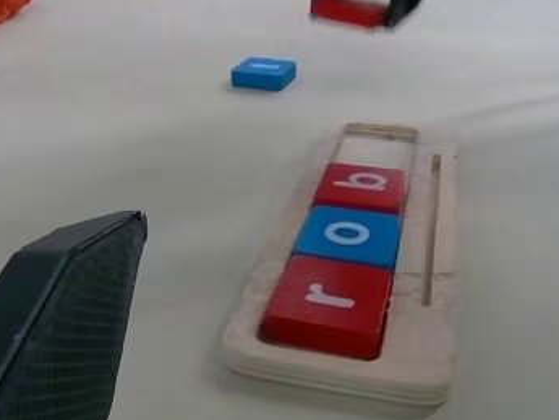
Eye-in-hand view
| range to the spot at pixel (357, 17) | 12.5 inches |
| depth of the spot at pixel (200, 351) | 6.8 inches |
| depth of the blue block at (264, 75) | 13.3 inches |
| sensor-to-spot at pixel (350, 372) distance | 6.1 inches |
| depth of the spot at pixel (235, 80) | 13.8 inches |
